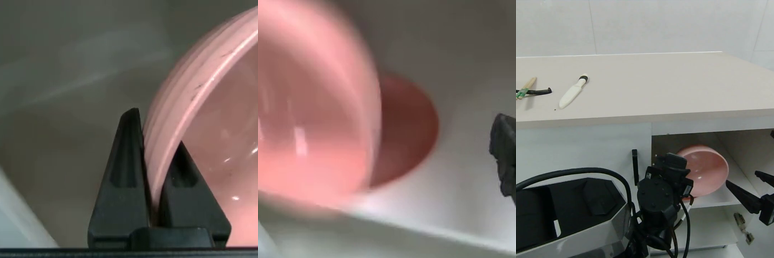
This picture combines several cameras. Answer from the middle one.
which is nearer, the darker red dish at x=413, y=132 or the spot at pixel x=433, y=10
Closer: the darker red dish at x=413, y=132
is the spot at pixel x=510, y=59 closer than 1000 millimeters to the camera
yep
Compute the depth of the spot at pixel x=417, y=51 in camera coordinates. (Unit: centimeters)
That's 46.3 centimeters.
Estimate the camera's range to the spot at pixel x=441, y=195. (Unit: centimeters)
It's roughly 34.1 centimeters from the lens.
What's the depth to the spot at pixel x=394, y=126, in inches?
It's about 15.3 inches away.
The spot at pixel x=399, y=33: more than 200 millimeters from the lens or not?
yep
